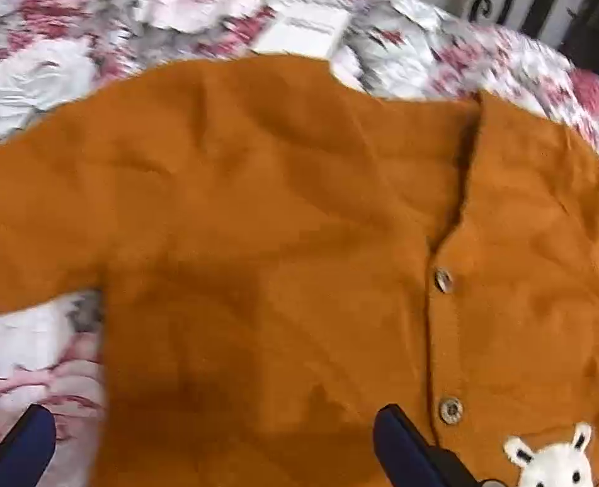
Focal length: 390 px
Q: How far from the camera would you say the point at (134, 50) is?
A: Somewhere near 0.23 metres.
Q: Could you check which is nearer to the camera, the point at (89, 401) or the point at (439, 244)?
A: The closer one is the point at (89, 401).
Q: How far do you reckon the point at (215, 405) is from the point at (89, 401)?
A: Best guess: 0.06 metres.
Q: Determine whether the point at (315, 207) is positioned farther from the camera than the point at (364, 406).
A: Yes
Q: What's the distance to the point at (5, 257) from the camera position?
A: About 0.16 metres from the camera.
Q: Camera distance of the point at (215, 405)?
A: Roughly 0.15 metres from the viewpoint.
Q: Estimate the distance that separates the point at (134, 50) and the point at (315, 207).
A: 0.17 metres
